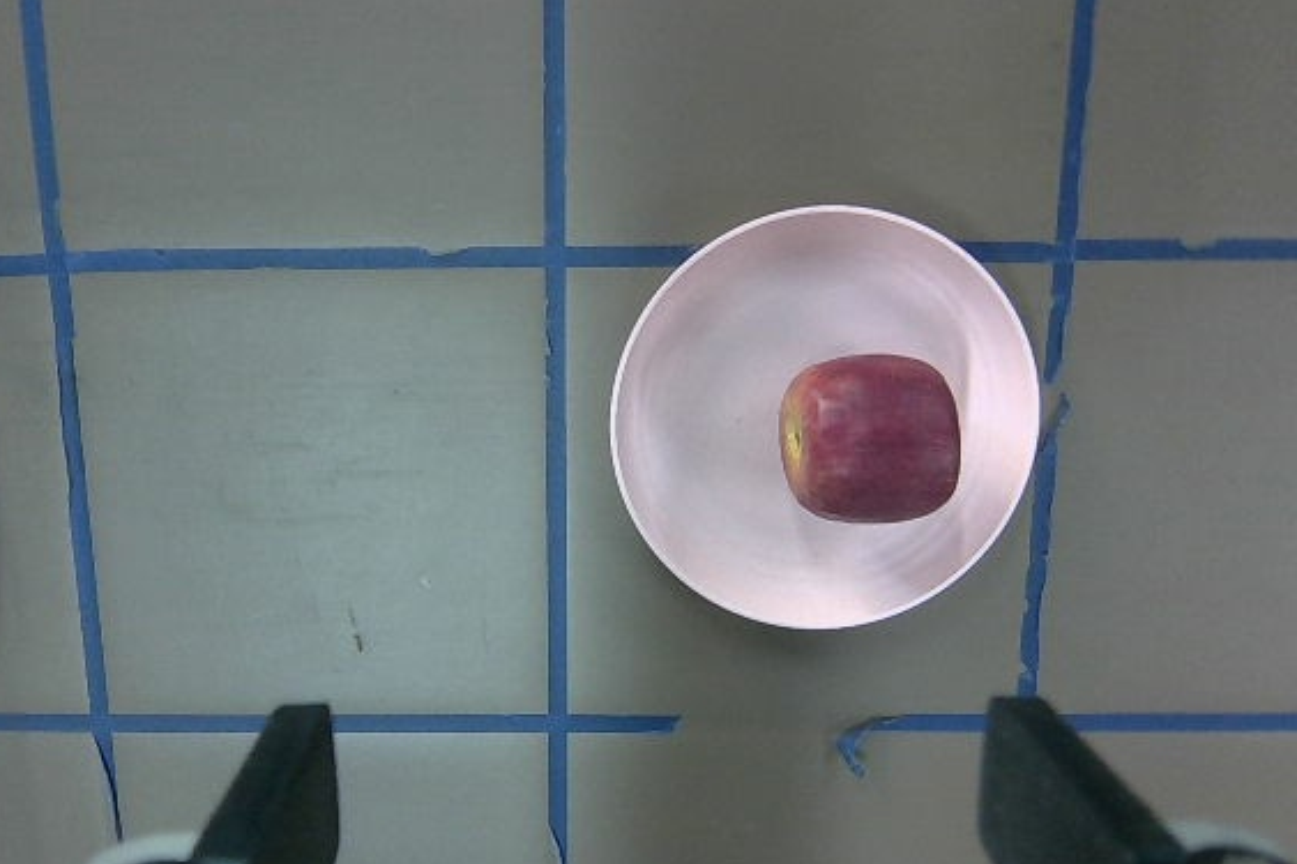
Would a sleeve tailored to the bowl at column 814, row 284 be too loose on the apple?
Yes
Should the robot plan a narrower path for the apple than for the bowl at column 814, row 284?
Yes
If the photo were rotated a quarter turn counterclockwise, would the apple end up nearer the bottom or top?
Top
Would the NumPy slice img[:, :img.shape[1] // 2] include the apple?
No
